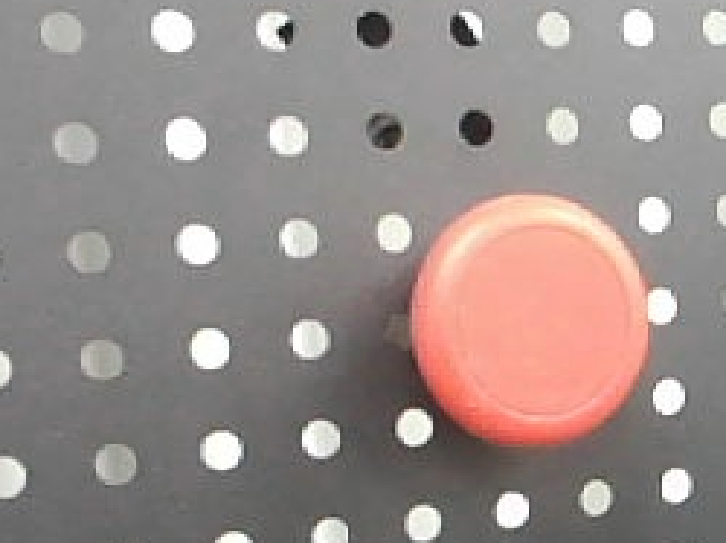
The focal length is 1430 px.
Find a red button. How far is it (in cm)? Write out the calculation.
Position in the image: (532, 320)
Edges: (529, 193), (529, 445)
Apparent size = 445 - 193 = 252 px
Actual size ~ 4.0 cm
Depth = focal length * actual size / apparent size = 1430 * 4.0 / 252 = 22.7 cm
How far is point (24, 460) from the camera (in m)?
0.217
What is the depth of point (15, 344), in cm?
21.5
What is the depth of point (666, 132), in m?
0.253
